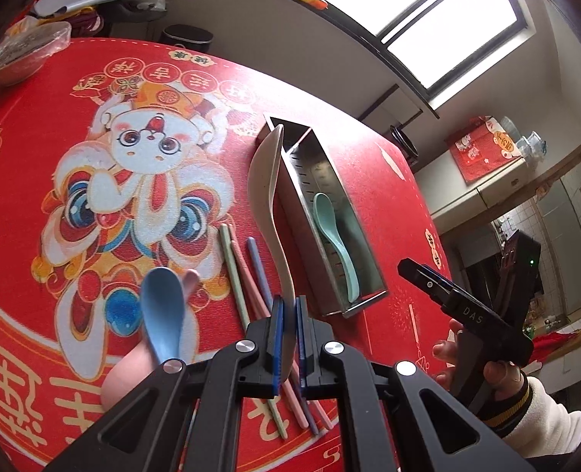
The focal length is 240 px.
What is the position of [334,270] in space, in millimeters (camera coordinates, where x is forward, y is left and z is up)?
(295, -56, -44)

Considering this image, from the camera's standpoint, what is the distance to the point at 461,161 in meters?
1.421

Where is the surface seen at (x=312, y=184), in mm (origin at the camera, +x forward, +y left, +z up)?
(347, -33, 77)

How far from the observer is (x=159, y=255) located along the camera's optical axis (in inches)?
7.28

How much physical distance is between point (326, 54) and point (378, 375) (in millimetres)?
1361

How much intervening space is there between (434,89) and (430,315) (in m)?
1.768

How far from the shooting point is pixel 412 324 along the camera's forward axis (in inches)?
13.68

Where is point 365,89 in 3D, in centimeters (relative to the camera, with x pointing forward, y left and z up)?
(119.4, -46.5, 90.5)

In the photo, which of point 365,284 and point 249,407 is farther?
point 365,284

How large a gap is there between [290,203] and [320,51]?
3.792 feet

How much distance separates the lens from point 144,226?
187 mm

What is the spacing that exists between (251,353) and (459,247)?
12.571 feet

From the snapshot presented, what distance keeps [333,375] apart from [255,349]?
0.029 metres

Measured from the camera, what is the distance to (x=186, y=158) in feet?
0.799

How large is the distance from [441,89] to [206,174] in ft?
6.343

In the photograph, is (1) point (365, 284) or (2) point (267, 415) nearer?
(2) point (267, 415)

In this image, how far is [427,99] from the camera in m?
1.360

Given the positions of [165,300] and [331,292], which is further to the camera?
[331,292]

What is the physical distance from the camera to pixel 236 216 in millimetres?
249

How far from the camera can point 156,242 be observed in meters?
0.188

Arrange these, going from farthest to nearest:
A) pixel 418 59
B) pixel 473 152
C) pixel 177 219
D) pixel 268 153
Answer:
pixel 473 152 → pixel 418 59 → pixel 177 219 → pixel 268 153

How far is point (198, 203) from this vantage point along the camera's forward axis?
229 mm

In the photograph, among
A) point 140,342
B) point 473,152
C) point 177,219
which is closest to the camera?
point 140,342
